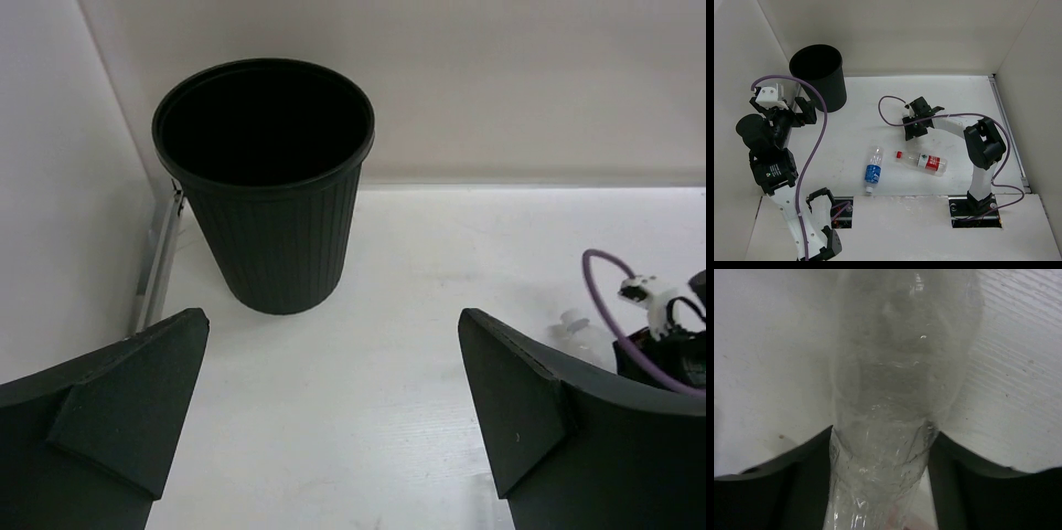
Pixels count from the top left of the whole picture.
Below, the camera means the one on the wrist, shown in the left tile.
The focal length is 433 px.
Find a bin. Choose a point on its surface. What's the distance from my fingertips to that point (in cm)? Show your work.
Where the fingertips would meet: pixel (338, 318), depth ≈ 14.9 cm
Bin: pixel (270, 188), depth ≈ 39.5 cm
Forward = object depth − fingertip depth = 39.5 − 14.9 = 24.6 cm
Right of the fingertips ≈ -7.2 cm
Down from the fingertips ≈ -9.2 cm
Straight-line distance = √(forward² + right² + down²) = √(24.6² + (-7.2)² + (-9.2)²) = 27.2 cm
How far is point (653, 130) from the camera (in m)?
0.755
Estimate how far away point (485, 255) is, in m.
0.715
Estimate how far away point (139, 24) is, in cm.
56.9
